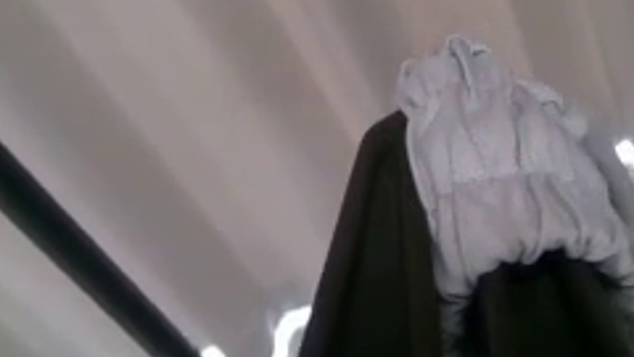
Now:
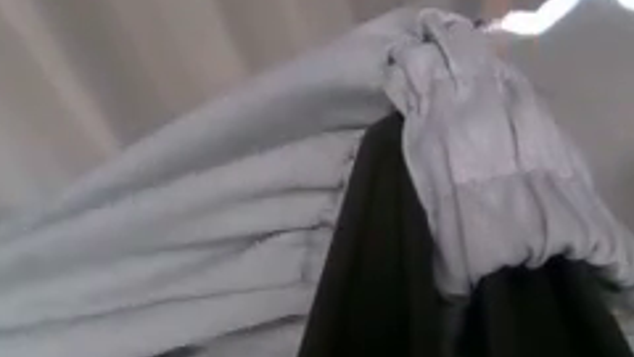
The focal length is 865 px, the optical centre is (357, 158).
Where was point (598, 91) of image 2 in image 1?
out of view
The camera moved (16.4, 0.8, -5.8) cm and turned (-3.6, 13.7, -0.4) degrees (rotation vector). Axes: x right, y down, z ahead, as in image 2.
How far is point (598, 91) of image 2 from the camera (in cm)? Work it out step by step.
In image 1: out of view, so can't triangulate
Depth ≈ 157.7 cm
